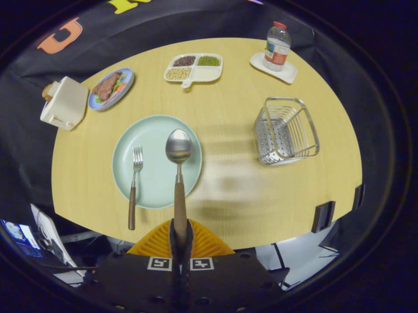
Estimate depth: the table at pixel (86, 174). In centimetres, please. 29.2 centimetres.
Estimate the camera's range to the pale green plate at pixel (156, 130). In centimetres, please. 28.6 centimetres.
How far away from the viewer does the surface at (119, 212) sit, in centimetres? 25.6 centimetres.
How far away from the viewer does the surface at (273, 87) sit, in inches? 11.6 inches.
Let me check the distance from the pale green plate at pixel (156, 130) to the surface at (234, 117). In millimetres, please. 173 millimetres.
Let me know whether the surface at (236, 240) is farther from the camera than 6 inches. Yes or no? Yes.
